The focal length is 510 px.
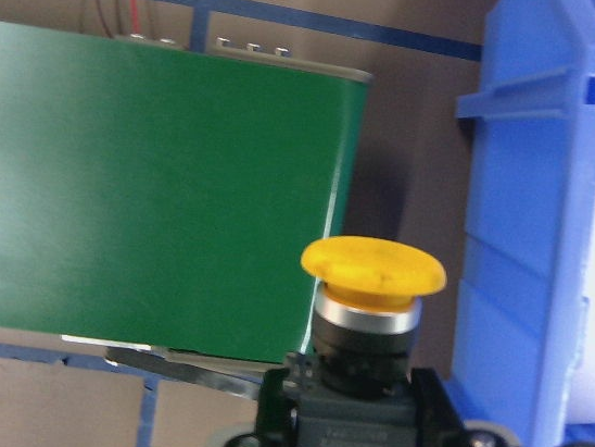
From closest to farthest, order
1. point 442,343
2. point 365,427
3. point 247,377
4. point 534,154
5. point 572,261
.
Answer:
point 365,427
point 572,261
point 534,154
point 247,377
point 442,343

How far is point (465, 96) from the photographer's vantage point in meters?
0.301

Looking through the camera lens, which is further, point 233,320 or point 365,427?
point 233,320

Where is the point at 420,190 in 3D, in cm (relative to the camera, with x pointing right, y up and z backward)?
(8.0, 2.1, -32.4)

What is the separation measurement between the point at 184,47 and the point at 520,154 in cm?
20.1

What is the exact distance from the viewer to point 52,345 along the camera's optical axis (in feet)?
1.103

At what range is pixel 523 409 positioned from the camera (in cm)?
22.9

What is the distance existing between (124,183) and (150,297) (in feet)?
0.193

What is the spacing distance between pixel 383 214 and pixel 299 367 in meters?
0.191

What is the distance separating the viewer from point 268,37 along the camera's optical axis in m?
0.305

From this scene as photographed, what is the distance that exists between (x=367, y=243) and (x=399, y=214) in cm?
17.0

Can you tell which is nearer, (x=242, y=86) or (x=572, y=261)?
(x=572, y=261)

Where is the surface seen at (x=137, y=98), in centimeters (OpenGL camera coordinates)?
(-7.7, 6.0, -24.4)

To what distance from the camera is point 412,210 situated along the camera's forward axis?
32.6 cm

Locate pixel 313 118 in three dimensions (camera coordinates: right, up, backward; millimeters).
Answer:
(8, 52, -248)

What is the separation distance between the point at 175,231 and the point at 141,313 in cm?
4.6

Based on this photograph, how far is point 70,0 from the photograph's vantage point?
0.978 ft

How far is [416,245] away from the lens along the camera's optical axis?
330mm

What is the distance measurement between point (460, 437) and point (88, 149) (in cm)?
21.0

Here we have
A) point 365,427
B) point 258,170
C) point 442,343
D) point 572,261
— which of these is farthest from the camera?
point 442,343

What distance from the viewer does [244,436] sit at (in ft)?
0.378

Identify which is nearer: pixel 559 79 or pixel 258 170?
pixel 559 79

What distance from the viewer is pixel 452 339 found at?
34.3 cm
